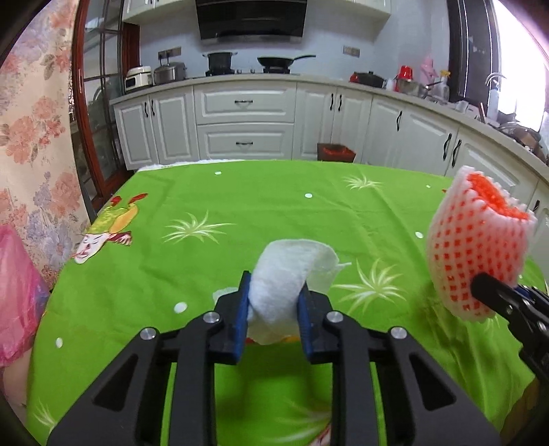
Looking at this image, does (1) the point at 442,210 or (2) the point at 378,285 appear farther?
(2) the point at 378,285

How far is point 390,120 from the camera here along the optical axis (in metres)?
1.093

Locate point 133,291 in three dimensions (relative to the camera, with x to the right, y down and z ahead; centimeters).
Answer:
(-12.5, 5.8, 15.3)

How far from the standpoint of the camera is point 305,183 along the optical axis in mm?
304

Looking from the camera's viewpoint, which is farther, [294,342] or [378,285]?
[378,285]

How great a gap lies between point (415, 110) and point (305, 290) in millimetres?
1246

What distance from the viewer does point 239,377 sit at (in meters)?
0.110

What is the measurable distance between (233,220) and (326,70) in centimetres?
203.4

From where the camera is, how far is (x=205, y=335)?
2.69 inches

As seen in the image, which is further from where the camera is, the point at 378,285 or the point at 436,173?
the point at 436,173

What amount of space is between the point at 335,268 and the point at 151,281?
156 mm

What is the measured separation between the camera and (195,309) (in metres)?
0.148

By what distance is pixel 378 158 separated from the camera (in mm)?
1323

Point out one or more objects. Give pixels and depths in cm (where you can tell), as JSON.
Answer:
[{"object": "green table", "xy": [213, 192], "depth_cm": 27.9}, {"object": "white tissue", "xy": [281, 274], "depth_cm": 10.1}, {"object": "pink bag", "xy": [14, 292]}]

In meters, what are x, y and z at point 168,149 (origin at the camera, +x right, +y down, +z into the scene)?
(-0.853, -0.625, 1.494)

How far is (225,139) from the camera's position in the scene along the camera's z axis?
1479 mm

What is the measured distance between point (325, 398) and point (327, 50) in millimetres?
2243

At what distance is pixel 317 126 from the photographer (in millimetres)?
1436
